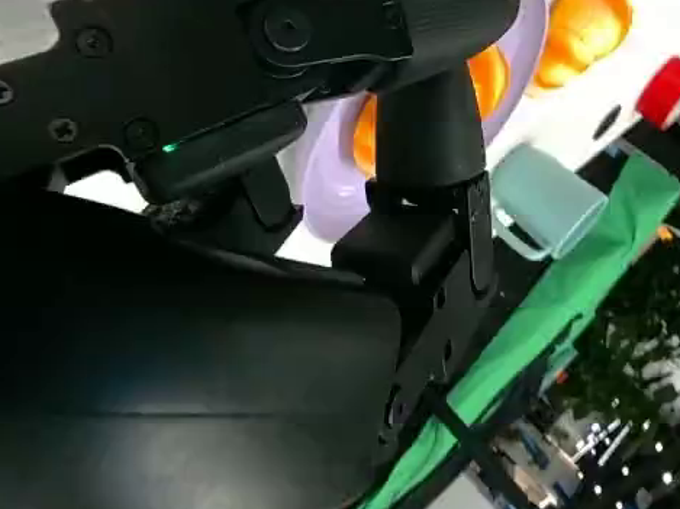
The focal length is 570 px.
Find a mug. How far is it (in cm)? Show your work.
Position in the image: (548, 199)
Opposite edges: (507, 243), (565, 169)
Apparent span = √((565 - 507)² + (243 - 169)²) = 94 px
True span ≈ 9.1 cm
Distance = focal length × true span / apparent span = 570 × 9.1 / 94 = 55.2 cm
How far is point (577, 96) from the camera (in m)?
0.591
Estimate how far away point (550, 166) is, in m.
0.555
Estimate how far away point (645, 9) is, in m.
0.571
